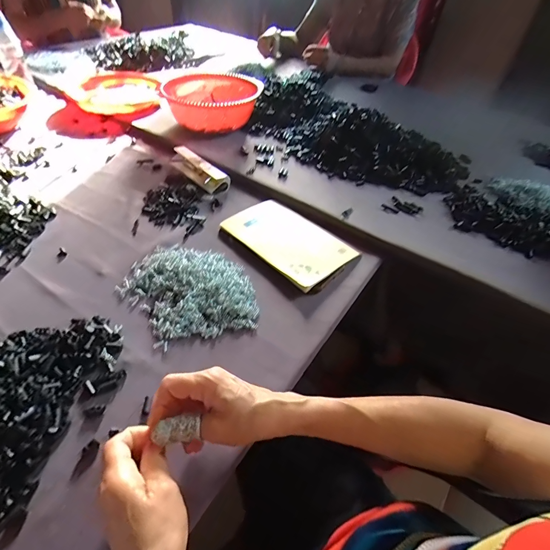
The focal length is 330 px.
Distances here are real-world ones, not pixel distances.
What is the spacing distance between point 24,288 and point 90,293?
0.094 metres

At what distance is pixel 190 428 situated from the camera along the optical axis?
0.288 m

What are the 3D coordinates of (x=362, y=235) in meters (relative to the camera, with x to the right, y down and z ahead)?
(0.155, -0.071, 0.593)

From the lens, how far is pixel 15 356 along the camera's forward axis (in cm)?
38.0

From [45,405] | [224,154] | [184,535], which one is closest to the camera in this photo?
[184,535]

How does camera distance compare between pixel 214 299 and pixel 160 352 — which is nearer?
pixel 160 352

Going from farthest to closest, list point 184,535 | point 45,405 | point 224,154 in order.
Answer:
point 224,154 → point 45,405 → point 184,535

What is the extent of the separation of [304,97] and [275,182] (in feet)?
1.392

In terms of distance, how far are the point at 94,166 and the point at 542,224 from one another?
91.2cm

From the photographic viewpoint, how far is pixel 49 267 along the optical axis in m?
0.503

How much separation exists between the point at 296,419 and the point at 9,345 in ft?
1.152

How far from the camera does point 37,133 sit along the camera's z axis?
0.804 m

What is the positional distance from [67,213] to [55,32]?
1.345 metres

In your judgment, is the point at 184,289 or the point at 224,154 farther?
the point at 224,154

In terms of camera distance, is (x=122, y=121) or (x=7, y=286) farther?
(x=122, y=121)

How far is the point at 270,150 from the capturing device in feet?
2.557

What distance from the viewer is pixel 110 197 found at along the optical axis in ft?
2.136

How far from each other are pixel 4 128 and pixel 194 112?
432mm

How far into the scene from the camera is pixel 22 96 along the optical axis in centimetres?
84.1

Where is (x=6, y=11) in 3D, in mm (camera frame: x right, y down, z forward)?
(-1103, -1084, 1366)

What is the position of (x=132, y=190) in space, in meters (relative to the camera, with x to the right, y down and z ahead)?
(-0.287, -0.171, 0.669)

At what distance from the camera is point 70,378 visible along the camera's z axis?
376 millimetres

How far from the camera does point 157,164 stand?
0.733 m
